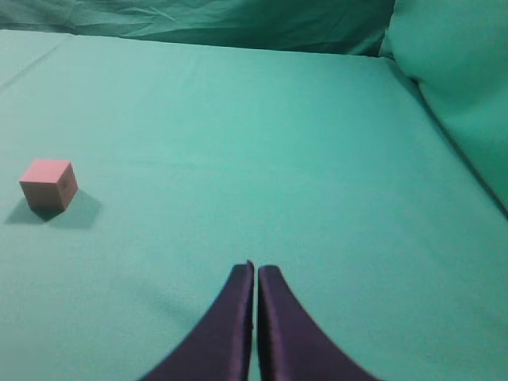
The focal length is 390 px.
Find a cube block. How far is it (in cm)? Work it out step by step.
Location: (48, 184)
Edge pixels: (47, 209), (50, 160)
Span in the image = √((50 - 47)² + (209 - 160)²) = 49 px
True span ≈ 4.3 cm
Depth = focal length · true span / span in the image = 390 · 4.3 / 49 = 34.2 cm
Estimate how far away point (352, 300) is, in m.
0.275
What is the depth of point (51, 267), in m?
0.285
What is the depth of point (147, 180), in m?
0.371
